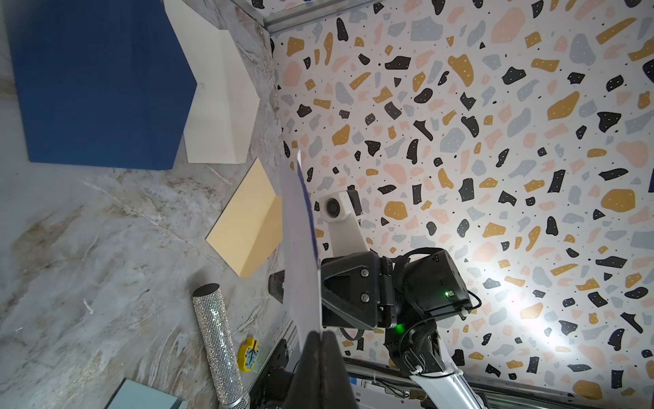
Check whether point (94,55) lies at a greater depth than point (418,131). no
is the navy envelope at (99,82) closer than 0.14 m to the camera no
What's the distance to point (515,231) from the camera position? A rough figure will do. 0.60 m
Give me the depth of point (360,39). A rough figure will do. 0.57 m
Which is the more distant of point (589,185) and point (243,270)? point (589,185)
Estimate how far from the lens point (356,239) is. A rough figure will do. 0.25 m
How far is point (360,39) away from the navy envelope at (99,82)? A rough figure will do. 0.54 m
